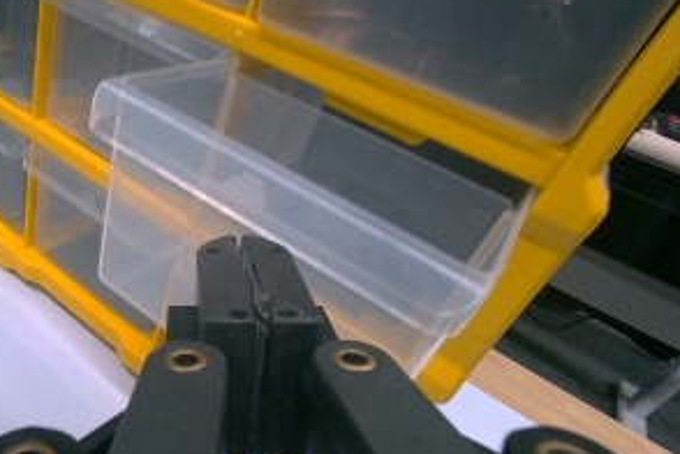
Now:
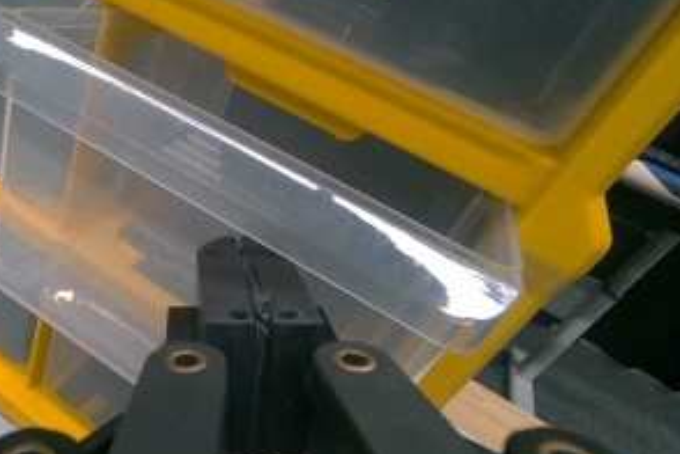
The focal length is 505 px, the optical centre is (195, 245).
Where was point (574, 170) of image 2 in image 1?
[576, 158]
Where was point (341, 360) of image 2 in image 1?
on the gripper
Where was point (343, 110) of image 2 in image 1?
[410, 122]
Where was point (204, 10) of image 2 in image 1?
[309, 55]
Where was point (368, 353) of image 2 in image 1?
on the gripper
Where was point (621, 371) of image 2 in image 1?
out of view
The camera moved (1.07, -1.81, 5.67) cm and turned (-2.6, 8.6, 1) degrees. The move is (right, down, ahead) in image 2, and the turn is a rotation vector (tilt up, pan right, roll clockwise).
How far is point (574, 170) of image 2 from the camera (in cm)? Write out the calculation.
In image 1: (576, 158)
Lens distortion: small
Without the rotation = (576, 158) rotated by (2.6, -8.6, -1) degrees = (469, 138)
Disparity in x = 469 - 574 = -105 px
Pixels from centre = 469 - 195 = 274 px
Depth = (focal length × move right - pixels from centre × move ahead) / disparity = (505 × 1.07 - 274 × 5.67) / (-105) = (540.35 - 1553.58) / (-105) = -1013.23 / (-105) = 9.6 cm
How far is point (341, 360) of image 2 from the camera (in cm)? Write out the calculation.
In image 1: it moves with the camera, so can't triangulate
Depth by eye ≈ 7.3 cm
